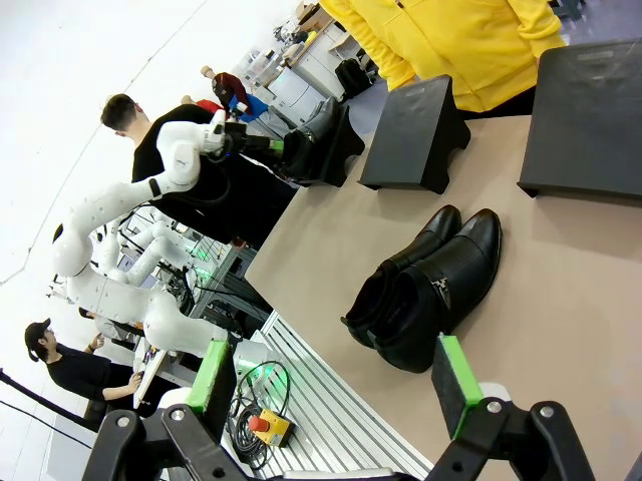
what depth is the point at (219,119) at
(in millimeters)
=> 908 millimeters
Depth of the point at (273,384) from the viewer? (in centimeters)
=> 100.0 centimeters
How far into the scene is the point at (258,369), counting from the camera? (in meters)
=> 1.055 meters
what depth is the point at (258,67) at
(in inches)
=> 172.8 inches
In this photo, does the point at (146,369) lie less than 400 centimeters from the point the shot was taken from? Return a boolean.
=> True
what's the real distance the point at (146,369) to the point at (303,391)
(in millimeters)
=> 1445 millimeters
